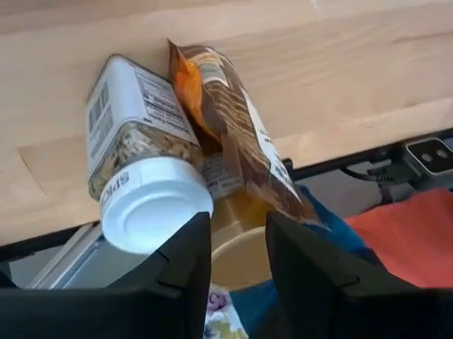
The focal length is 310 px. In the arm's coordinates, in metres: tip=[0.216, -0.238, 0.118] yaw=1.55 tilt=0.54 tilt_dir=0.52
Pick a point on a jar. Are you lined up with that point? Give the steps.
Jar: at (148, 189)
Where the gripper would land: (193, 133)
Offset right in the picture ≈ -0.026 m
Offset up in the picture ≈ 0.011 m (measured parallel to the ground, though from here the point appears below the landing spot)
Picture right, in the arm's axes = (cos(yaw), sin(yaw)) = (cos(1.55), sin(1.55)) = (0.021, 1.000)
Picture up, in the arm's axes = (-sin(yaw), cos(yaw)) = (-1.000, 0.021)
Move = offset right · picture right + offset up · picture up = -0.026 · (0.021, 1.000) + 0.011 · (-1.000, 0.021) = (-0.012, -0.026) m
Goal = tip + move = (0.216, -0.238) + (-0.012, -0.026) = (0.204, -0.264) m
Length of the move = √((-0.012)² + (-0.026)²) = 0.029 m
Lined up (within 0.02 m)? 0.029 ≥ 0.02, so no
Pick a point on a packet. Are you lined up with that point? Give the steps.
Packet: at (210, 92)
Where the gripper would land: (193, 133)
Offset right in the picture ≈ 0.011 m
Offset up in the picture ≈ 0.018 m
Picture right, in the arm's axes = (cos(yaw), sin(yaw)) = (cos(1.55), sin(1.55)) = (0.021, 1.000)
Picture up, in the arm's axes = (-sin(yaw), cos(yaw)) = (-1.000, 0.021)
Move = offset right · picture right + offset up · picture up = 0.011 · (0.021, 1.000) + 0.018 · (-1.000, 0.021) = (-0.018, 0.011) m
Goal = tip + move = (0.216, -0.238) + (-0.018, 0.011) = (0.198, -0.227) m
Length of the move = √((-0.018)² + 0.011²) = 0.021 m
Lined up (within 0.02 m)? 0.021 ≥ 0.02, so no
